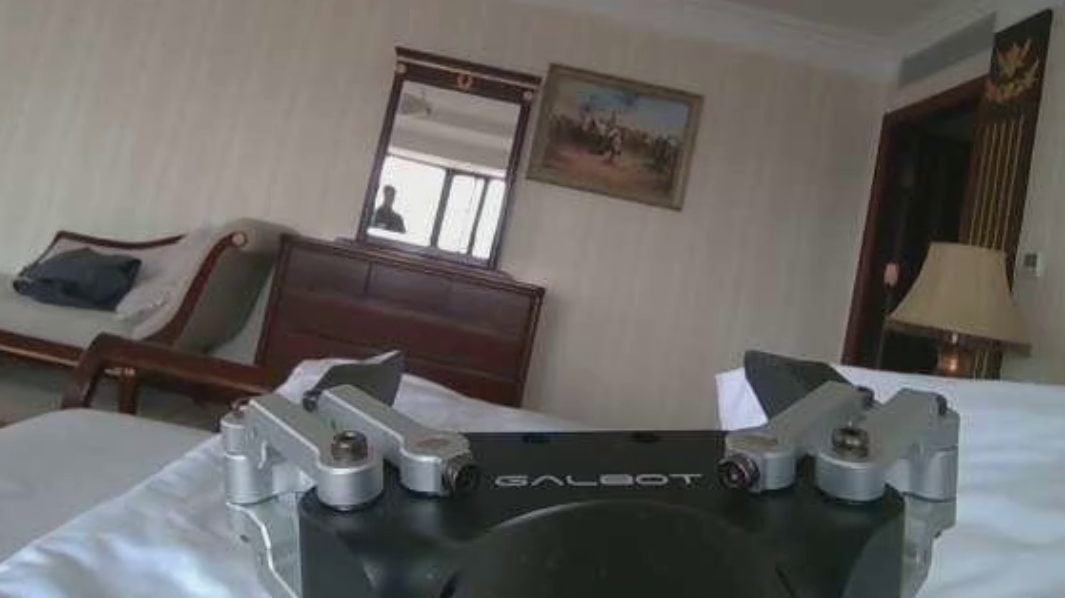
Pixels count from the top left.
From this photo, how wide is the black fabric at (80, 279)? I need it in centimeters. 25.0
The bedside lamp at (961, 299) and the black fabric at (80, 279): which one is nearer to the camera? bedside lamp
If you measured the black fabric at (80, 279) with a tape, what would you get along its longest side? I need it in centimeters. 45.4
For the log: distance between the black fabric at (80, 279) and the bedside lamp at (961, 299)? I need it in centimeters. 332.5
